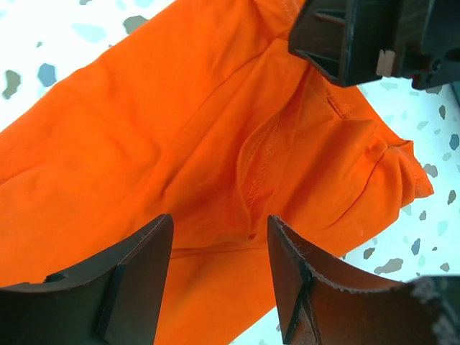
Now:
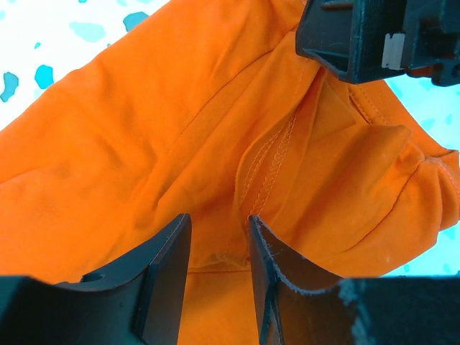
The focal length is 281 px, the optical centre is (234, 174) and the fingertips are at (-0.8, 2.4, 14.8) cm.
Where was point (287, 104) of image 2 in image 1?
[277, 102]
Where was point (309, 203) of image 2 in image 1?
[296, 187]
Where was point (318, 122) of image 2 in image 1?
[303, 117]
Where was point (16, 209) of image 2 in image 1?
[26, 202]
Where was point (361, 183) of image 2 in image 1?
[339, 169]
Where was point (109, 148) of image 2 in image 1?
[116, 142]
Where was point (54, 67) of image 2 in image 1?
[56, 66]
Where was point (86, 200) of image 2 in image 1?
[95, 192]
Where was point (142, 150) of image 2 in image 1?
[147, 144]
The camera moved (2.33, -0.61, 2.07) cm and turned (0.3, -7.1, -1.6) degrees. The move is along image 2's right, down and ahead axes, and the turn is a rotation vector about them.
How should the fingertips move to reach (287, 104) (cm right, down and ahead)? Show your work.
In image 1: (277, 102)
Lens distortion: small
Corrected for the turn = (277, 102) rotated by (-0.3, 7.1, 1.6) degrees = (315, 103)
Disparity in x = 315 − 287 = 28 px
Pixels from centre = 315 − 234 = 81 px
Depth = (focal length × move right − pixels from centre × move ahead) ÷ disparity = (281 × 2.33 − 81 × 2.07) ÷ 28 = (654.73 − 167.67) ÷ 28 = 487.06 ÷ 28 = 17.4 cm
Right of the camera = (x − centre x) × depth ÷ focal length = (287 − 234) × 17.4 ÷ 281 = 3.3 cm
Down from the camera = (y − centre y) × depth ÷ focal length = (104 − 174) × 17.4 ÷ 281 = -4.3 cm
Offset = (right, down, depth) − fingertips = (3.3, -4.3, 17.4) − (-0.8, 2.4, 14.8) = (4.1, -6.7, 2.6) cm
Between the fingers? no
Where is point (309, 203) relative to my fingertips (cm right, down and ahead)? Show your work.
In image 1: (296, 187)
Lens distortion: small
Corrected for the turn = (296, 187) rotated by (-0.3, 7.1, 1.6) degrees = (333, 191)
Disparity in x = 333 − 309 = 24 px
Pixels from centre = 333 − 234 = 99 px
Depth = (focal length × move right − pixels from centre × move ahead) ÷ disparity = (281 × 2.33 − 99 × 2.07) ÷ 24 = (654.73 − 204.93) ÷ 24 = 449.8 ÷ 24 = 18.7 cm
Right of the camera = (x − centre x) × depth ÷ focal length = (309 − 234) × 18.7 ÷ 281 = 5.0 cm
Down from the camera = (y − centre y) × depth ÷ focal length = (203 − 174) × 18.7 ÷ 281 = 1.9 cm
Offset = (right, down, depth) − fingertips = (5.0, 1.9, 18.7) − (-0.8, 2.4, 14.8) = (5.8, -0.5, 3.9) cm
Between the fingers? no
